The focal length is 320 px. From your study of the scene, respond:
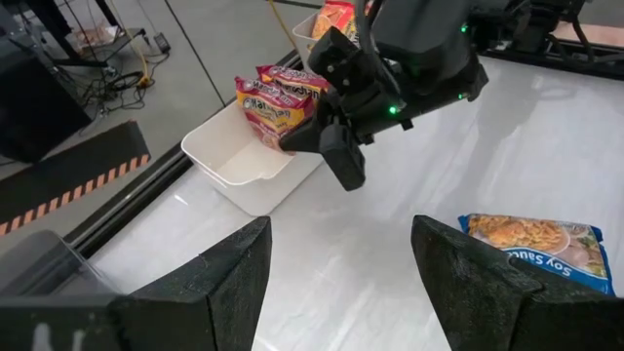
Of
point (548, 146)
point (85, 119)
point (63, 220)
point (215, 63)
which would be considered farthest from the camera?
point (215, 63)

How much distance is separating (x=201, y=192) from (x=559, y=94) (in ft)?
1.873

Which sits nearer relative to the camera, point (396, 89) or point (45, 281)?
point (396, 89)

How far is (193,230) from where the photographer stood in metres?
0.421

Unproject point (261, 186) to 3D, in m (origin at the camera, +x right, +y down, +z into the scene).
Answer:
(-0.063, 0.010, 0.379)

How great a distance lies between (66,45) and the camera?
2.409 metres

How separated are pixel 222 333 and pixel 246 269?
0.016 meters

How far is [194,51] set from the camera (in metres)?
2.524

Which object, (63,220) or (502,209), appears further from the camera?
(63,220)

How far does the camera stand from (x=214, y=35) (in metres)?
2.709

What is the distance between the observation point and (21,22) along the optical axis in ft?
7.529

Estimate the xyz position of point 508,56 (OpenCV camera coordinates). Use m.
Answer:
(0.344, -0.218, 0.555)

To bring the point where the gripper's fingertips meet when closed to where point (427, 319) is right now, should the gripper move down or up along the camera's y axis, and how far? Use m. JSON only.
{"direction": "down", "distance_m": 0.121}

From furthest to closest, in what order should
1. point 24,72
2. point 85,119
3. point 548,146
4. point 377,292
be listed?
point 85,119
point 24,72
point 548,146
point 377,292

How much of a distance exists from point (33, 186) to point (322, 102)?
7.161 ft

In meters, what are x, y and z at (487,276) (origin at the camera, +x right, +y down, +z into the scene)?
(0.037, 0.021, 0.067)

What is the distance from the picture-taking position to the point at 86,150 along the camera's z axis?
6.356 ft

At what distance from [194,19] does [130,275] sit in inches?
125.94

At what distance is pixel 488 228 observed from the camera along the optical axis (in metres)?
0.331

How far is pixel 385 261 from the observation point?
0.357m

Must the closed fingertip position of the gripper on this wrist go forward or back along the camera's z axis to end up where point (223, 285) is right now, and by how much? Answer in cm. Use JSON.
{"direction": "back", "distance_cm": 4.6}

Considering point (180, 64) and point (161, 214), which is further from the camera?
point (180, 64)

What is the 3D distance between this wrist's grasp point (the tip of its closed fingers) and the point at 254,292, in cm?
3.8

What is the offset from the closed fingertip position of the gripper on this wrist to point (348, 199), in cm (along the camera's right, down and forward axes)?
(3.5, 0.9, 31.0)

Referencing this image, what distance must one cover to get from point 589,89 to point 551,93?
5.4 cm

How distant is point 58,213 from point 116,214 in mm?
1607

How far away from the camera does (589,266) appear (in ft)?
0.959
